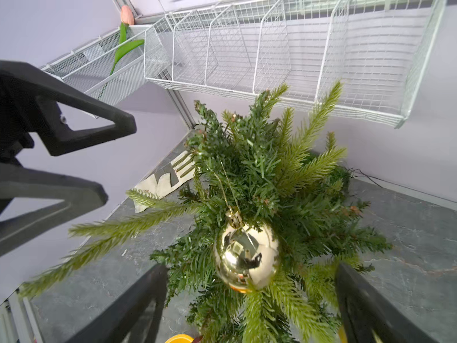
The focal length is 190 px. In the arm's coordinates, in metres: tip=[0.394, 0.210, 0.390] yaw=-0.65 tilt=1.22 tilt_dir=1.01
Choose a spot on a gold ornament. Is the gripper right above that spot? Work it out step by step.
Gold ornament: at (246, 247)
Where the gripper would land: (274, 308)
Offset right in the image ~ -0.011 m
Offset up in the image ~ 0.029 m
Image right, in the arm's axes = (cos(yaw), sin(yaw)) = (cos(-0.65), sin(-0.65)) = (0.796, -0.605)
Image up, in the arm's axes = (-sin(yaw), cos(yaw)) = (0.605, 0.796)
Move = offset right * image right + offset up * image up = -0.011 * (0.796, -0.605) + 0.029 * (0.605, 0.796) = (0.009, 0.030) m
New position = tip + move = (0.394, 0.210) + (0.009, 0.030) = (0.403, 0.240) m
Distance to move = sqrt(0.009**2 + 0.030**2) = 0.031 m
Lined up (within 0.02 m)? 0.031 >= 0.02, so no
